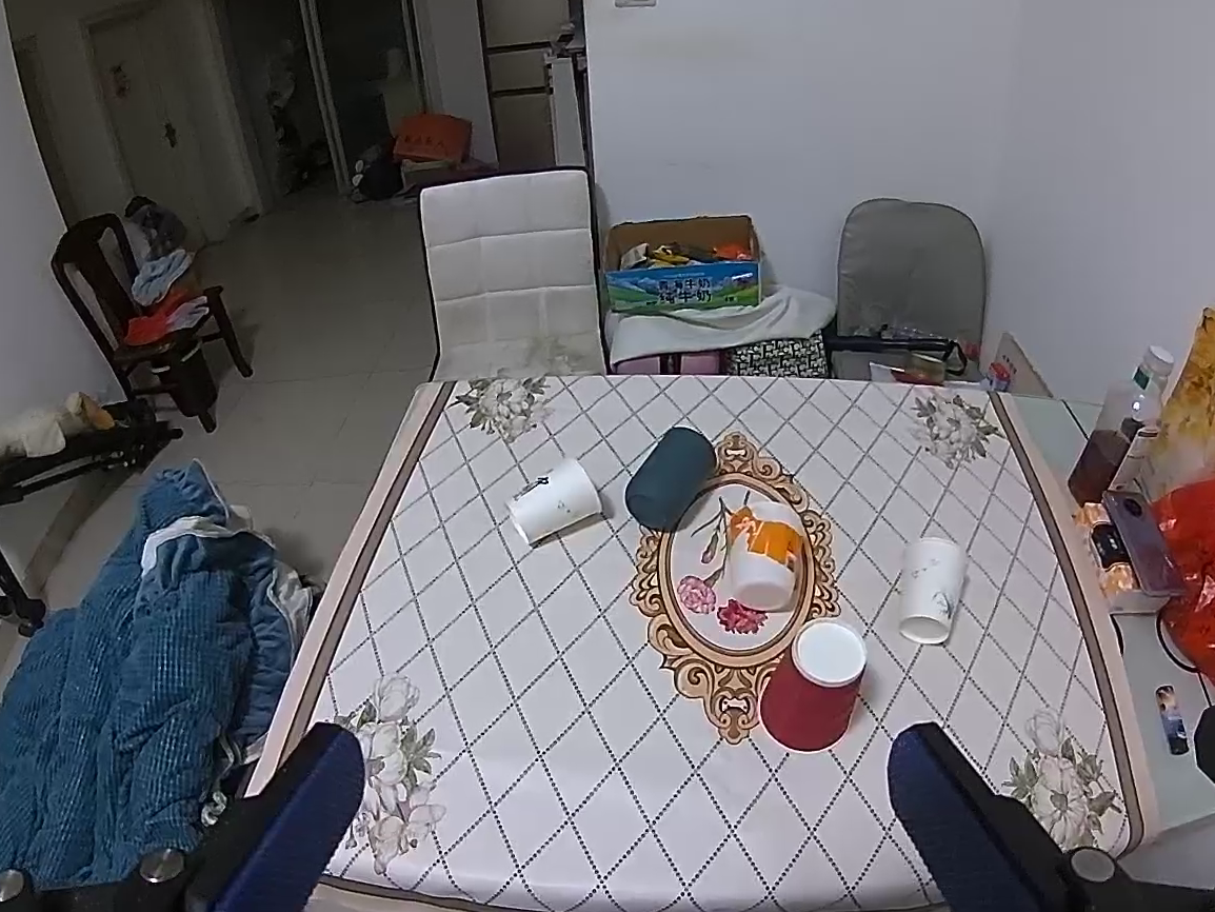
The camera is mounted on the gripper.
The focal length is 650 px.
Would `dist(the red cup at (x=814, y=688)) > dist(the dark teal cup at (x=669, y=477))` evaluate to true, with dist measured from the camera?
no
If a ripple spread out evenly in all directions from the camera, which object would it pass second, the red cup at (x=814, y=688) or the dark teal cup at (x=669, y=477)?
the dark teal cup
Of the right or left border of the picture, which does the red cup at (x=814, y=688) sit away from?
left
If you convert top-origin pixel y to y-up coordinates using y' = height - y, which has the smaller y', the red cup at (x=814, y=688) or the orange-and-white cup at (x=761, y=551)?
the red cup
